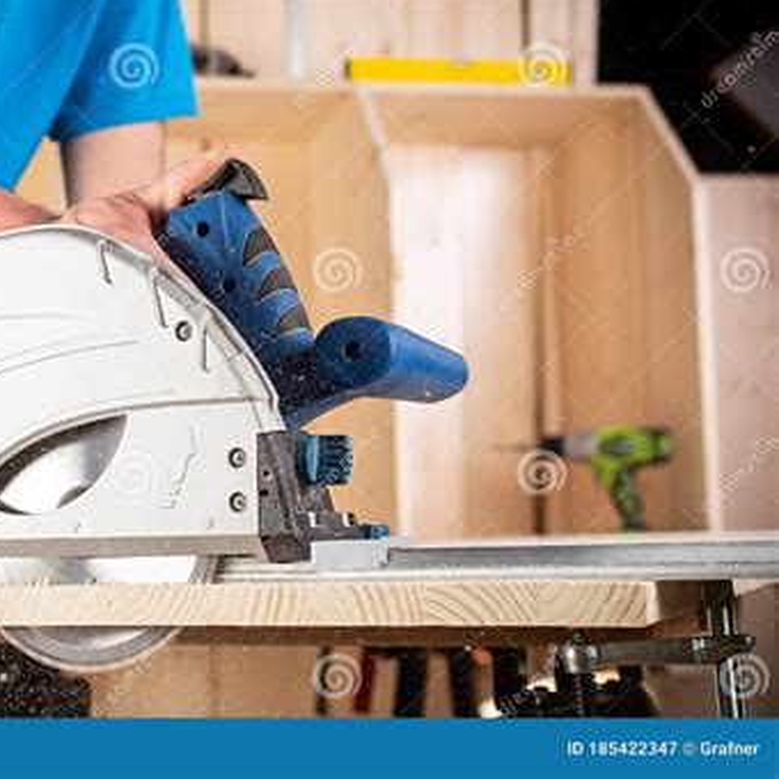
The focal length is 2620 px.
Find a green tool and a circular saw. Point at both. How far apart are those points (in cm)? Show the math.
Green tool: pixel (617, 461), depth ≈ 274.5 cm
Circular saw: pixel (104, 408), depth ≈ 148.6 cm
Gap in the image plane ≈ 47.8 cm
Depth gap = 274.5 - 148.6 = 125.9 cm
Straight-line distance = √(gap in the image plane² + depth gap²) = √(47.8² + 125.9²) = 134.7 cm
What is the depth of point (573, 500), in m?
2.851
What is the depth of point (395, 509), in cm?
263.0
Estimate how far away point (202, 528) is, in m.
1.480
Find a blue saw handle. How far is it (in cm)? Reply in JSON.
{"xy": [282, 315], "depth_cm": 159.9}
